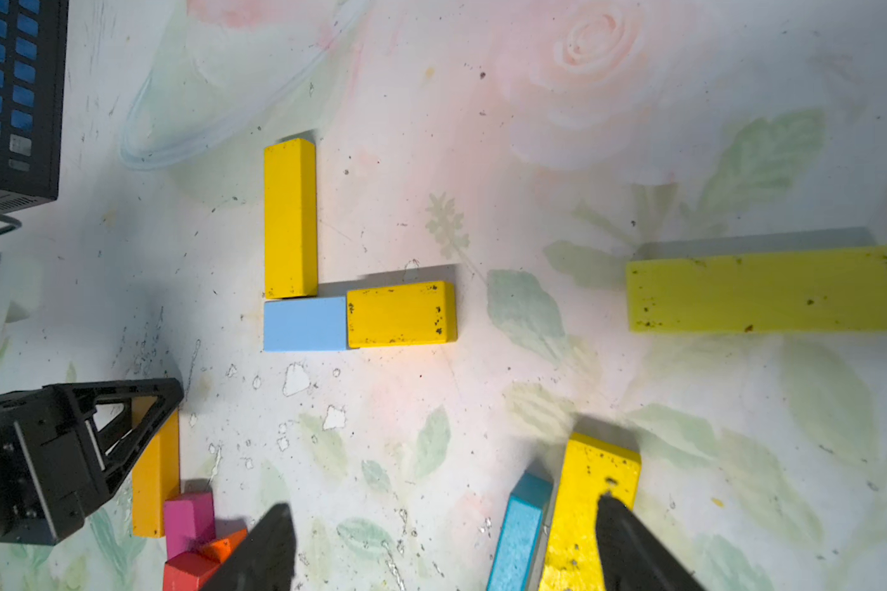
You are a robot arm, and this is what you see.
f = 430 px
| max dimension of the stubby yellow block located at column 291, row 219 | 9 centimetres |
| the stubby yellow block located at column 291, row 219 - width | 3 centimetres |
| spatial distance the light blue block located at column 304, row 322 to the long yellow block located at column 823, row 290 | 24 centimetres |
| the light blue block located at column 304, row 322/the long yellow block located at column 823, row 290 closer to camera | the long yellow block |
